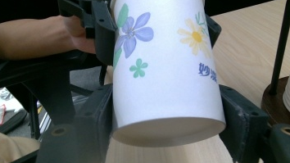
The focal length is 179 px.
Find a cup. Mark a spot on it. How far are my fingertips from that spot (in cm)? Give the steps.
Where the fingertips would meet: at (161, 96), depth ~ 11.2 cm
Cup: at (163, 69), depth ~ 6.8 cm
Forward = object depth - fingertip depth = 6.8 - 11.2 = -4.4 cm
Right of the fingertips ~ -0.3 cm
Down from the fingertips ~ -1.2 cm
Distance = sqrt(forward**2 + right**2 + down**2) = sqrt((-4.4)**2 + (-0.3)**2 + (-1.2)**2) = 4.6 cm
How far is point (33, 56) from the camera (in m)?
0.34
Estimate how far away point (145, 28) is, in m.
0.07
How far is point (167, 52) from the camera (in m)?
0.07
